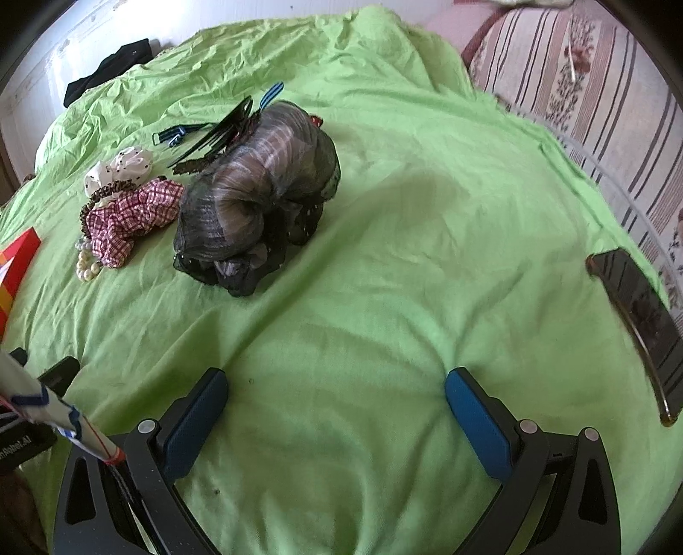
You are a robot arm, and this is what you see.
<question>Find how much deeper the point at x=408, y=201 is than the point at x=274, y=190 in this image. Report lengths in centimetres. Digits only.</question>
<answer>6.8</answer>
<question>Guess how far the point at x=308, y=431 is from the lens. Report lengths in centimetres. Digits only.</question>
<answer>8.6</answer>
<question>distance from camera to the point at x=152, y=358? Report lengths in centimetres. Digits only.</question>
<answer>10.2</answer>
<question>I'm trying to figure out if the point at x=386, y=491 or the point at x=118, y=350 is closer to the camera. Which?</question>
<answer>point at x=386, y=491</answer>
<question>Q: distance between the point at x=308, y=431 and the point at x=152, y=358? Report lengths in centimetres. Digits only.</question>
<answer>8.4</answer>
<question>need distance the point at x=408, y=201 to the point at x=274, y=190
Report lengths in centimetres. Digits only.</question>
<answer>10.1</answer>
